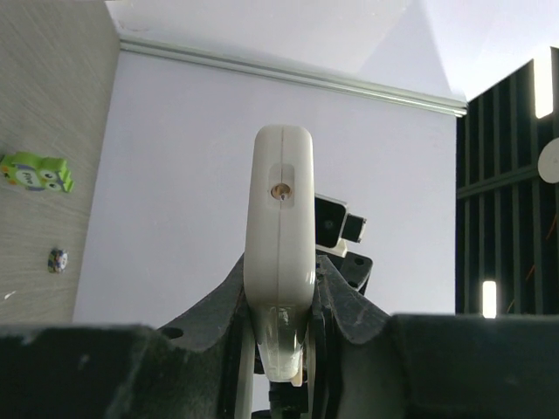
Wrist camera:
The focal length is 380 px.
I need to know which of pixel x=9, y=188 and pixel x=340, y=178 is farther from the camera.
Pixel x=340, y=178, I'd say.
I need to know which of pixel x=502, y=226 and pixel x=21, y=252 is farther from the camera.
Pixel x=502, y=226, I'd say.
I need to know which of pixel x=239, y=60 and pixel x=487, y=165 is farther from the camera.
Pixel x=487, y=165, I'd say.
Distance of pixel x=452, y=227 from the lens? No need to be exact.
Close to 102 cm.
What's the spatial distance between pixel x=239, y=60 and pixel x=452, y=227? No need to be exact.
Somewhere around 72 cm.
